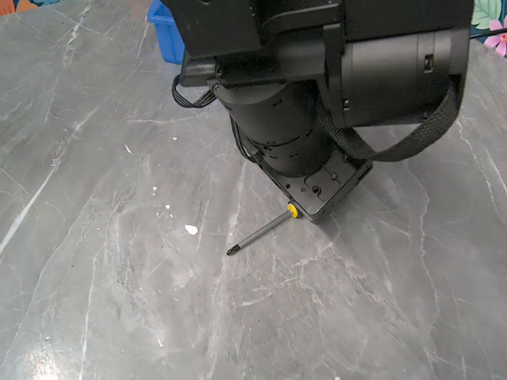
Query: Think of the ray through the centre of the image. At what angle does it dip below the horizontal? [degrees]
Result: about 51 degrees
